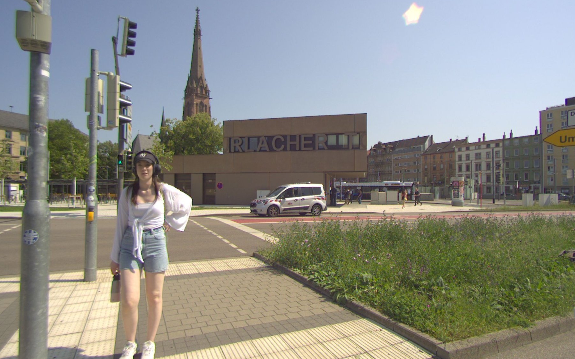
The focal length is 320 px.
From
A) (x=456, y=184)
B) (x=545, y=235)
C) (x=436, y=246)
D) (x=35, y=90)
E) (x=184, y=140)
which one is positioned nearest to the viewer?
(x=35, y=90)

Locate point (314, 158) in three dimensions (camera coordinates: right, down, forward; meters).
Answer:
(2.32, -1.72, 27.10)

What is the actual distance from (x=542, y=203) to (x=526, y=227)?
2385 cm

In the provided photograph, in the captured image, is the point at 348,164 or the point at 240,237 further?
the point at 348,164

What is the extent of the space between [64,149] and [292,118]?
18.4 metres

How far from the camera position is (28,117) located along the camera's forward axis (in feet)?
7.01

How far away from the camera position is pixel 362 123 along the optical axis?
26.3m

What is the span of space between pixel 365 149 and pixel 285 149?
673 centimetres

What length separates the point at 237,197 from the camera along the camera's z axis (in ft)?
93.8

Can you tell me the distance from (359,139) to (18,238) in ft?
75.1

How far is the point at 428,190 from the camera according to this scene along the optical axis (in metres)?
56.5

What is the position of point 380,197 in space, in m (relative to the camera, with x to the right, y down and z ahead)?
(9.98, 1.86, 34.19)

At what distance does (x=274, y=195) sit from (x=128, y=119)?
30.0 ft

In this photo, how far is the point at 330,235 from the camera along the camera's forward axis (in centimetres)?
589

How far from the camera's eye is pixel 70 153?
24672 millimetres

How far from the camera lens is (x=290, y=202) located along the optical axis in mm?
17128

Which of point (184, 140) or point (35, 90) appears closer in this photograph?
point (35, 90)

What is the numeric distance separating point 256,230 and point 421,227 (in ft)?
16.6

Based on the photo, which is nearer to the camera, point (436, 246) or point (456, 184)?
point (436, 246)

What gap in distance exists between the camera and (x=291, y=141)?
27.8 metres

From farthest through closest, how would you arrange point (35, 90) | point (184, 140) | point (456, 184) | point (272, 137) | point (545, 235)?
point (184, 140)
point (456, 184)
point (272, 137)
point (545, 235)
point (35, 90)

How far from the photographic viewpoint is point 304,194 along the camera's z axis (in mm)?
17620

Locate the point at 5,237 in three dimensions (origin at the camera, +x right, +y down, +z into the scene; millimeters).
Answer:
(-7471, 1482, 8249)
